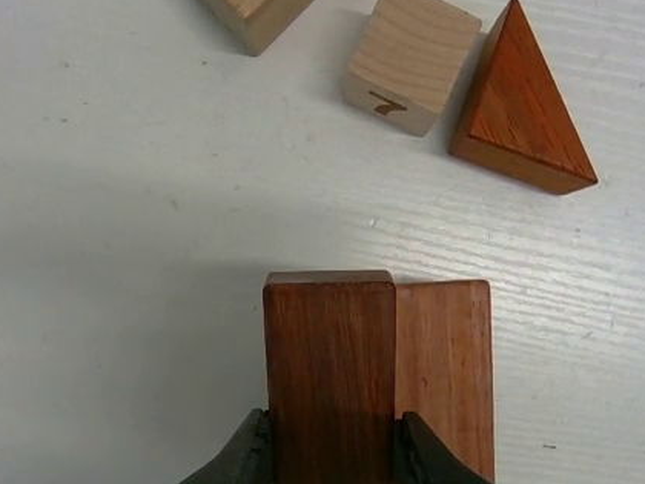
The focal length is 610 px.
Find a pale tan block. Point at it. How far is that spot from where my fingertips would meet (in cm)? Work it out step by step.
Where the fingertips would meet: at (334, 425), depth ≈ 14.9 cm
Pale tan block: at (415, 45), depth ≈ 16.9 cm
Forward = object depth − fingertip depth = 16.9 − 14.9 = 2.0 cm
Right of the fingertips ≈ 2.3 cm
Down from the fingertips ≈ -10.3 cm
Straight-line distance = √(forward² + right² + down²) = √(2.0² + 2.3² + (-10.3)²) = 10.7 cm
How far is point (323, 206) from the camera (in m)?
0.200
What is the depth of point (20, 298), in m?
0.201
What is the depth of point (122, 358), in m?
0.203
